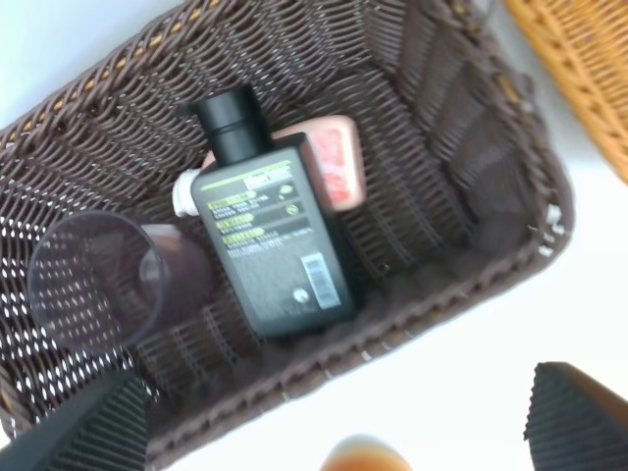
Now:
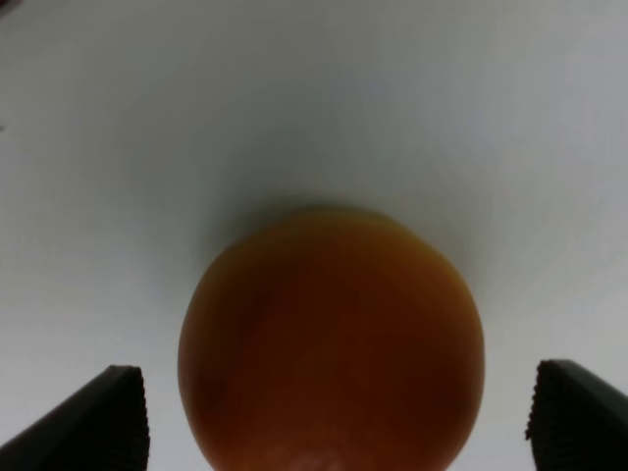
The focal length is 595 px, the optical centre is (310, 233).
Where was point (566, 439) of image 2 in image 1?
on the gripper
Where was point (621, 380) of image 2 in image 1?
out of view
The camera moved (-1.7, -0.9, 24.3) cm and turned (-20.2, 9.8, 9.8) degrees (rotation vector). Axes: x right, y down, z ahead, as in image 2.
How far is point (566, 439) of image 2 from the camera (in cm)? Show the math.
Same point in image 1: it moves with the camera, so can't triangulate
Estimated depth ≈ 10.3 cm
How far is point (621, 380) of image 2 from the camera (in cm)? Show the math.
Same point in image 1: out of view, so can't triangulate
Estimated depth ≈ 18.5 cm
